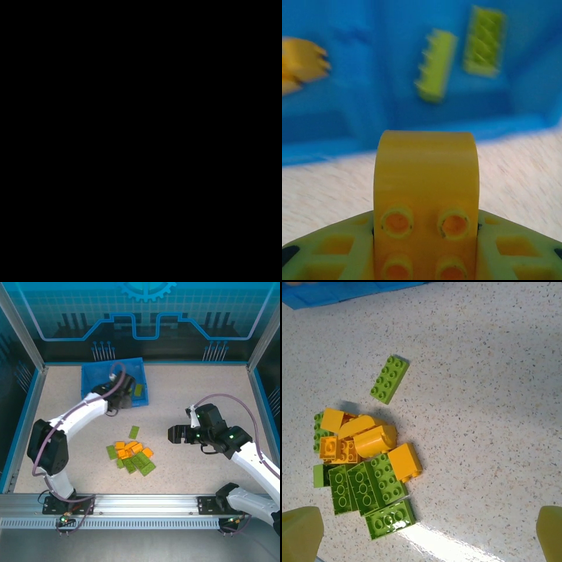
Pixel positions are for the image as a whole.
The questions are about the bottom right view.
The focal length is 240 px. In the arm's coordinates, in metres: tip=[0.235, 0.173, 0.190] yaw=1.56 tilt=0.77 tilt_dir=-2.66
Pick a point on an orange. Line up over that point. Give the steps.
Orange: at (360, 439)
Going straight down, the gripper lands at: (499, 491)
Error right in the picture ≈ -0.162 m
Error up in the picture ≈ 0.064 m
Picture right, in the arm's axes = (cos(yaw), sin(yaw)) = (cos(1.56), sin(1.56)) = (0.011, 1.000)
Picture up, in the arm's axes = (-sin(yaw), cos(yaw)) = (-1.000, 0.011)
Move = error right * picture right + error up * picture up = -0.162 * (0.011, 1.000) + 0.064 * (-1.000, 0.011) = (-0.066, -0.161) m
Goal = tip + move = (0.235, 0.173) + (-0.066, -0.161) = (0.169, 0.012) m
Distance to move = sqrt((-0.066)^2 + (-0.161)^2) = 0.174 m
Already lined up (within 0.02 m)? 0.174 >= 0.02, so no
